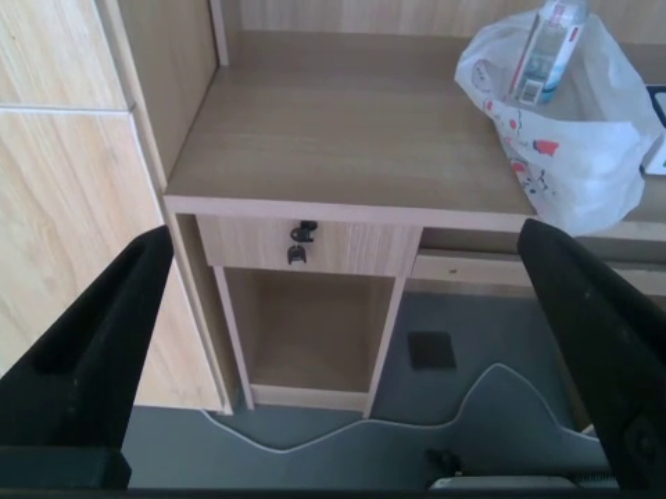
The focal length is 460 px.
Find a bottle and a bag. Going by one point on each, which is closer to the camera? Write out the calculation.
Bottle: at (555, 33), depth ≈ 51.8 cm
Bag: at (576, 140), depth ≈ 42.6 cm
Depths: 42.6 < 51.8
Closer to the camera: bag
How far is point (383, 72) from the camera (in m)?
0.69
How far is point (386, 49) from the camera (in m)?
0.74
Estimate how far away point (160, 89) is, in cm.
48.2
